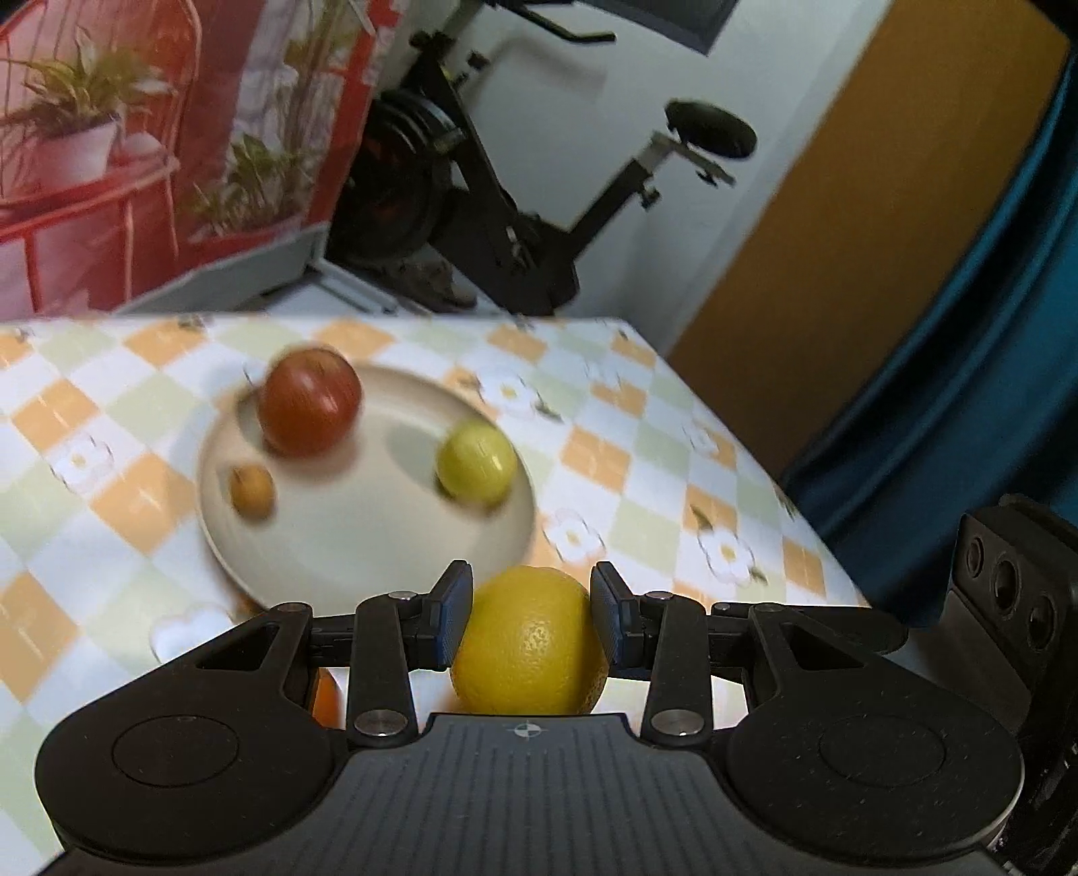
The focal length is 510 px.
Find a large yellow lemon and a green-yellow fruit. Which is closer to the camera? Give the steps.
Large yellow lemon: pixel (529, 644), depth ≈ 14.2 cm
Green-yellow fruit: pixel (477, 462), depth ≈ 29.1 cm
Comparison: 14.2 < 29.1
Closer to the camera: large yellow lemon
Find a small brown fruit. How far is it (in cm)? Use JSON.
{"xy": [251, 490], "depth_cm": 23.2}
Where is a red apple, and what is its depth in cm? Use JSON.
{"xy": [308, 401], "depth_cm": 25.0}
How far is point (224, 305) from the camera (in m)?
0.94
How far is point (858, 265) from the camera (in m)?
0.63
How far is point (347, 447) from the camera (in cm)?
29.9
